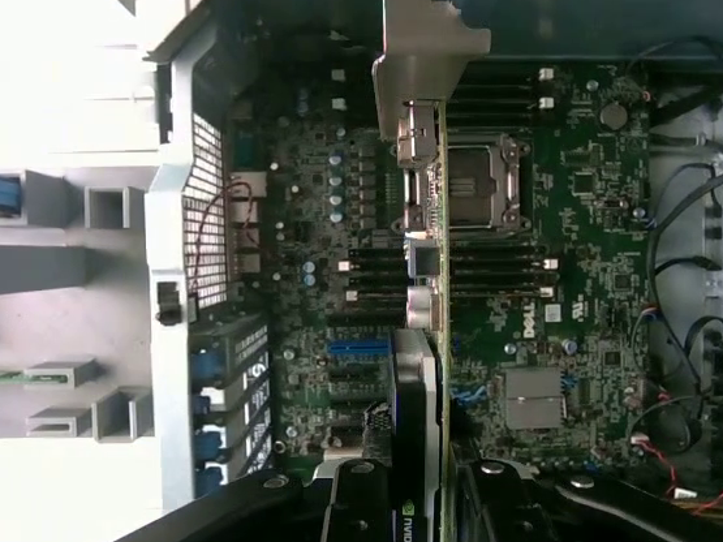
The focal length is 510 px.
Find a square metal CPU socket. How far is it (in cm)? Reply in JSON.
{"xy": [483, 164], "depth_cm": 37.6}
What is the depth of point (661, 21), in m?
0.312
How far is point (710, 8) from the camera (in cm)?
29.3
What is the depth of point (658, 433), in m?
0.392
